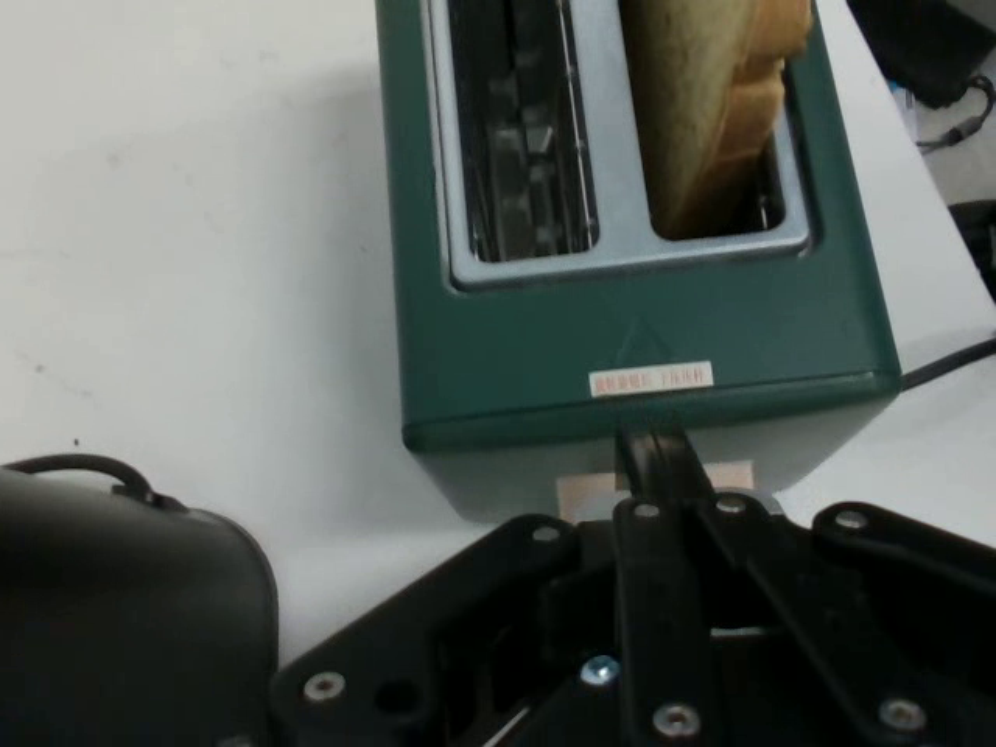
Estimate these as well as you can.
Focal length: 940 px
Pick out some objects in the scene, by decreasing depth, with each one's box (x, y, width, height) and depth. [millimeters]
1. bread slice: [621, 0, 191, 240], 247 mm
2. green toaster: [377, 0, 524, 451], 240 mm

